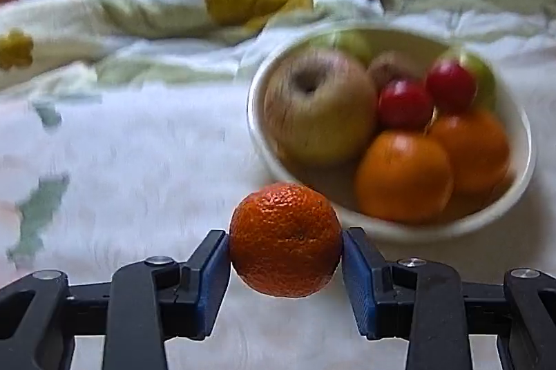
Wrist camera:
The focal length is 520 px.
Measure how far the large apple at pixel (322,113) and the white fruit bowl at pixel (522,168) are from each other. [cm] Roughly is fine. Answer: 13 centimeters
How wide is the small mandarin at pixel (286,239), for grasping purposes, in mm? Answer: 29 millimeters
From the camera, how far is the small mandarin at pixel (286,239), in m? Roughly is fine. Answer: 0.13 meters
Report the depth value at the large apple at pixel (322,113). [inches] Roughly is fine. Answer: 11 inches
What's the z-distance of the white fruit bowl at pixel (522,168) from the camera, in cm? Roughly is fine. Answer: 30 centimeters
